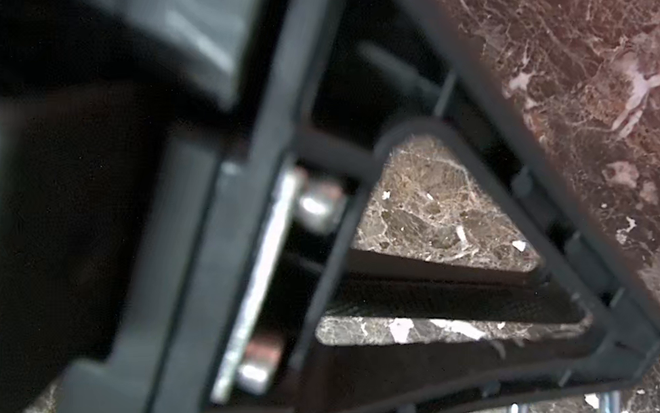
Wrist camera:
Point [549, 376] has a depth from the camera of 7.1 cm.
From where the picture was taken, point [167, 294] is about 5.0 cm away.
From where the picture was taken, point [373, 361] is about 7.1 cm away.
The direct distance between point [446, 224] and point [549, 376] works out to 15.2 cm.
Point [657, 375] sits 17.0 cm from the camera.
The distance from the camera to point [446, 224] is 22.1 cm.
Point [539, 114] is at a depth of 21.5 cm.
